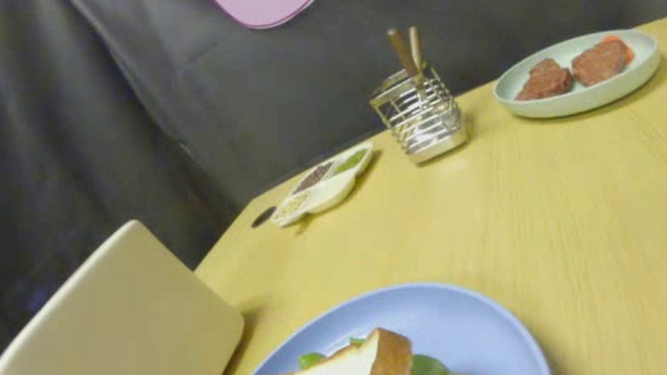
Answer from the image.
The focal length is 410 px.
distance from camera to pixel (408, 13) = 74.3 centimeters
distance from camera to pixel (641, 202) = 21.6 centimeters
distance from camera to pixel (310, 232) = 53.8 centimeters
distance from camera to pixel (518, 73) = 52.0 centimeters
distance from camera to pixel (148, 164) = 95.8 centimeters
distance from camera to pixel (296, 300) = 40.3 centimeters
pixel (425, 233) depth from viewpoint = 35.8 centimeters
estimated 3D distance, pixel (148, 164) to pixel (641, 202) = 99.9 centimeters
